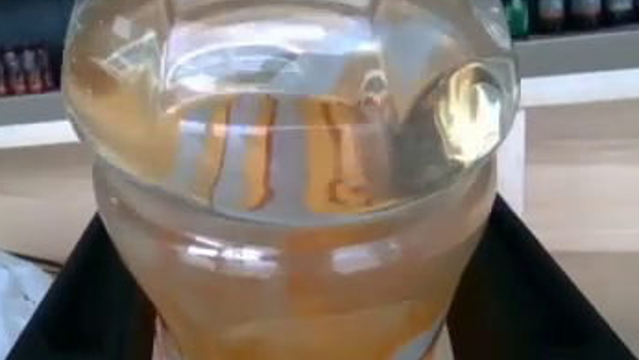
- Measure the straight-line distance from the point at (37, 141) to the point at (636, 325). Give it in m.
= 0.45
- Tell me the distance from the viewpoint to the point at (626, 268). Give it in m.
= 0.49
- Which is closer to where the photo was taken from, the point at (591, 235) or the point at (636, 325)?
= point at (636, 325)
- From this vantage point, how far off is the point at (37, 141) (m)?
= 0.46
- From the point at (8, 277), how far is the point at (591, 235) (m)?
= 0.45
